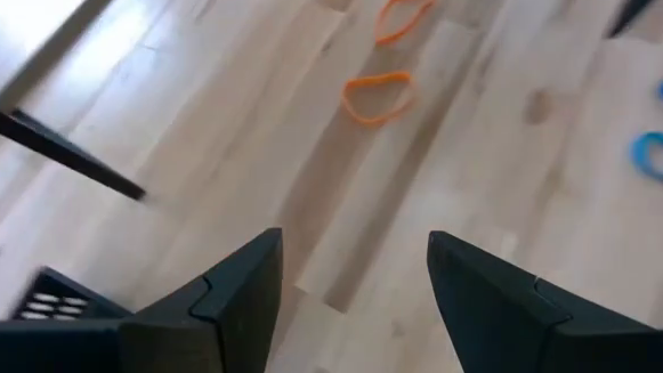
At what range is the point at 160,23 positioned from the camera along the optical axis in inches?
15.14

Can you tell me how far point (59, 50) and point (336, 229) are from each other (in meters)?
0.360

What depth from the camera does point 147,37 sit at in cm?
38.0

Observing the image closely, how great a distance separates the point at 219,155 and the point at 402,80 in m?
0.177

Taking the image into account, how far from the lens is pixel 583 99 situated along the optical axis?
0.311 meters

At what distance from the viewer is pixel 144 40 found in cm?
37.9

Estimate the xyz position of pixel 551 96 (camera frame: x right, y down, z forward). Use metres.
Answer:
(0.186, -0.076, 0.315)

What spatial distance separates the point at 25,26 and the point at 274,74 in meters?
0.305

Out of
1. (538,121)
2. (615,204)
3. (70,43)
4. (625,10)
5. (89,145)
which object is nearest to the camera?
(625,10)

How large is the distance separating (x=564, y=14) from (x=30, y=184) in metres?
0.520

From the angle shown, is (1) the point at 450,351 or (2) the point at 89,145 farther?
(2) the point at 89,145

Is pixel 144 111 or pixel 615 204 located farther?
pixel 144 111

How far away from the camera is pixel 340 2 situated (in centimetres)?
37.0

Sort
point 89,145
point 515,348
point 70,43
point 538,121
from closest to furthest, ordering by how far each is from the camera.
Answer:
point 515,348
point 538,121
point 89,145
point 70,43

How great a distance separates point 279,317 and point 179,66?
10.26 inches

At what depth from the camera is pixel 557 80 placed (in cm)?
31.9

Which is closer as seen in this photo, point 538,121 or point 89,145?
point 538,121

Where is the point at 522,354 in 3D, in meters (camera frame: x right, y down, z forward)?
(0.033, 0.029, 0.065)

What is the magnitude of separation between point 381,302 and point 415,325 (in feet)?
0.094

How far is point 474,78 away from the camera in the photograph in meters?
0.328

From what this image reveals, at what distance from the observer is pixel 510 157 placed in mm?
301

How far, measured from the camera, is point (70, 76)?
37.3 cm

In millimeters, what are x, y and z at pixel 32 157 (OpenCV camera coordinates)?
(-289, -28, 345)
